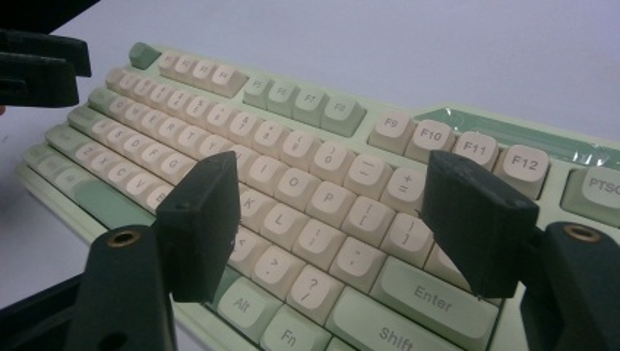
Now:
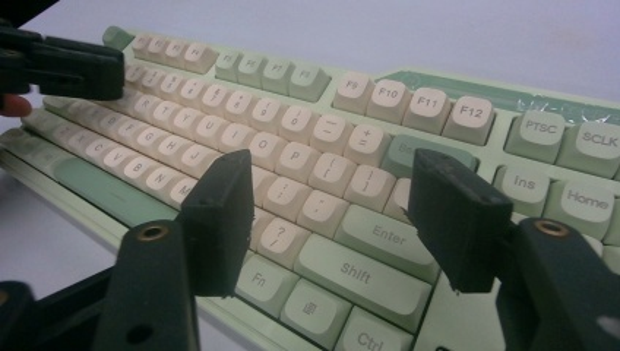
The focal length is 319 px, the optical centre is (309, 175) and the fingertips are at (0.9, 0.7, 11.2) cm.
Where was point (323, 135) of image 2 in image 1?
[360, 177]
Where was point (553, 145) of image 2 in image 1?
out of view
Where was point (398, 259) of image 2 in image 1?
[445, 328]
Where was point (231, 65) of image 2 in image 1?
[261, 91]
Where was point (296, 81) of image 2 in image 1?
[330, 114]
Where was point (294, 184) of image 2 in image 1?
[327, 230]
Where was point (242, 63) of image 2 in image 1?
[272, 90]
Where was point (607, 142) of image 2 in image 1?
out of view
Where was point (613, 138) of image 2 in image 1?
out of view
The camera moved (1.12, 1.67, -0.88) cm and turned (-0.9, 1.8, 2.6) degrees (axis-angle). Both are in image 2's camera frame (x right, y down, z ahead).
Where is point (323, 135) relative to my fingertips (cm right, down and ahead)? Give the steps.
Same point in image 1: (360, 177)
Lens distortion: small
Corrected for the turn = (360, 177) rotated by (0.9, -1.8, -2.6) degrees = (350, 170)
Parallax in y = 170 − 135 = 35 px
Pixels from centre = 170 − 175 = -5 px
Depth = (focal length × move down − pixels from centre × move ahead) / parallax = (319 × 1.67 − (-5) × (-0.88)) / 35 = (532.73 − 4.4) / 35 = 528.33 / 35 = 15.1 cm
Right of the camera = (x − centre x) × depth / focal length = (323 − 309) × 15.1 / 319 = 0.7 cm
Down from the camera = (y − centre y) × depth / focal length = (135 − 175) × 15.1 / 319 = -1.9 cm
From the fingertips = (right, down, depth) − fingertips = (0.7, -1.9, 15.1) − (0.9, 0.7, 11.2) = (-0.2, -2.6, 3.9) cm
Would the fingertips close on that exact spot? no
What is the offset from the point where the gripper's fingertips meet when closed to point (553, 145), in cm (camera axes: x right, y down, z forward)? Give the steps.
Same point in image 1: out of view, so can't triangulate
Depth by eye ≈ 12.1 cm
Right of the camera = (x − centre x) × depth / focal length = (553 − 309) × 12.1 / 319 = 9.3 cm
Down from the camera = (y − centre y) × depth / focal length = (145 − 175) × 12.1 / 319 = -1.1 cm
From the fingertips = (right, down, depth) − fingertips = (9.3, -1.1, 12.1) − (0.9, 0.7, 11.2) = (8.4, -1.8, 0.9) cm
Would the fingertips close on that exact spot? no
